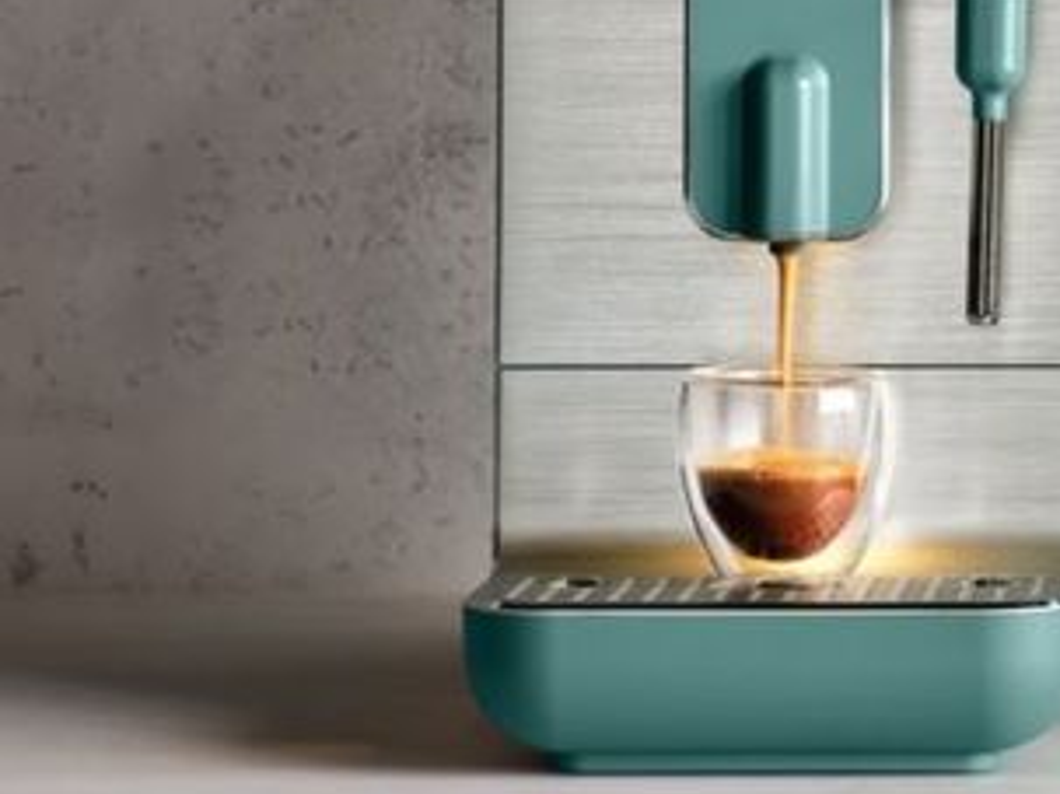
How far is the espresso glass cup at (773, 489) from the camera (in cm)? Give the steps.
Edges: (782, 373), (782, 582)
Physical span ≈ 6.2 cm
Span in the image = 582 - 373 = 209 px
Focal length ≈ 5720 px
Depth = focal length · physical span / span in the image = 5720 · 6.2 / 209 = 169.7 cm
